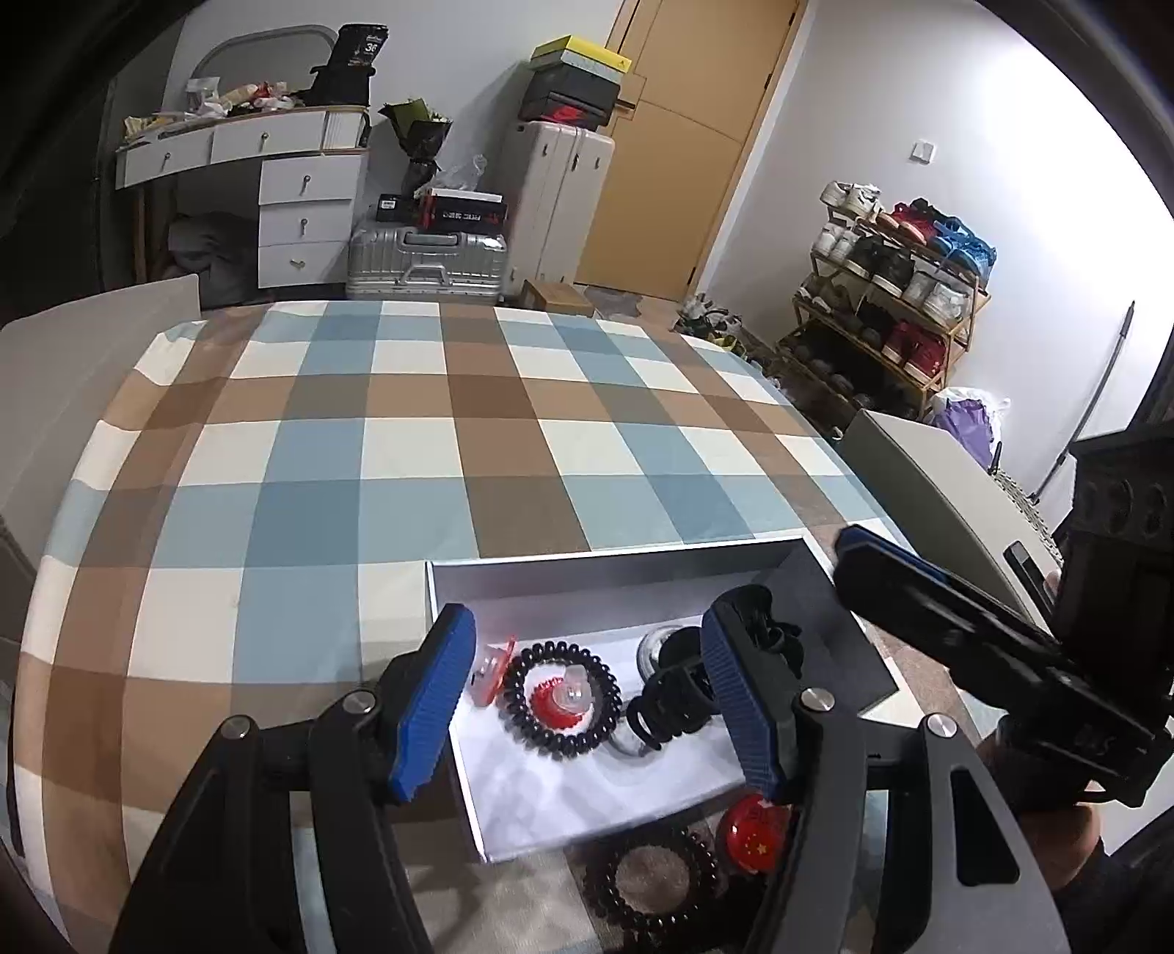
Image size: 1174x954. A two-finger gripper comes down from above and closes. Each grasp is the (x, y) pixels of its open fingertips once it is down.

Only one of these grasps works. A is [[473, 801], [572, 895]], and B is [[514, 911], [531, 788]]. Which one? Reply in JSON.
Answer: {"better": "B", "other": "finger_hits_object"}

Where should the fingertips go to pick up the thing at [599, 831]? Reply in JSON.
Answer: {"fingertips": [[580, 881], [586, 792]]}

